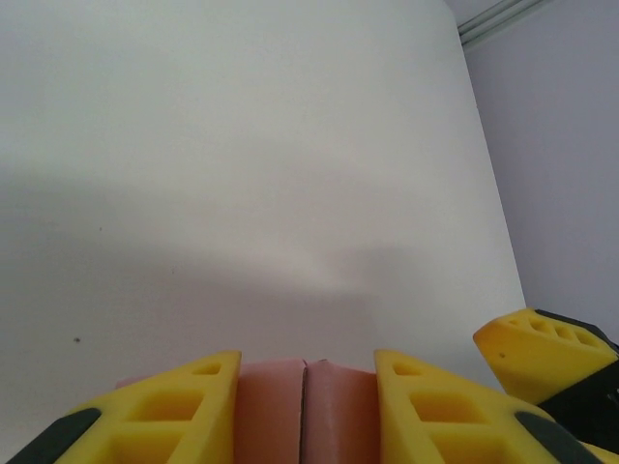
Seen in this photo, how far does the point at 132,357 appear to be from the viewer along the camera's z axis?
0.14 meters

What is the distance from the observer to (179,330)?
6.18 inches

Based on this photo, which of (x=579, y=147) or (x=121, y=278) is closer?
(x=121, y=278)

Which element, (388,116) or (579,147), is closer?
(388,116)

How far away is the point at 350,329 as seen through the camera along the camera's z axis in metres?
0.23

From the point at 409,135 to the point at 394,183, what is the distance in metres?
0.08

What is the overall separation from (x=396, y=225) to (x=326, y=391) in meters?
0.25

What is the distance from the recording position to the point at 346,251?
0.25m

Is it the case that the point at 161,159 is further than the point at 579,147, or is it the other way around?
the point at 579,147

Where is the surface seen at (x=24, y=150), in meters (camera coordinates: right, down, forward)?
(-0.100, -0.029, 0.133)

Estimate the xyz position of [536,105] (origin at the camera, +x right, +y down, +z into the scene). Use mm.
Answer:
(421, -231, 688)

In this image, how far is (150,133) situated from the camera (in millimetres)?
170

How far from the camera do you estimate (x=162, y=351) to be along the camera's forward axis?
0.492 feet

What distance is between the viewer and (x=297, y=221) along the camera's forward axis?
0.742 ft

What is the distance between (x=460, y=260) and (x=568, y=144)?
0.43 meters

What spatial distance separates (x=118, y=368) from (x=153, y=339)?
1.6 centimetres

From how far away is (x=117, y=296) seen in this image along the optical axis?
14.3 cm
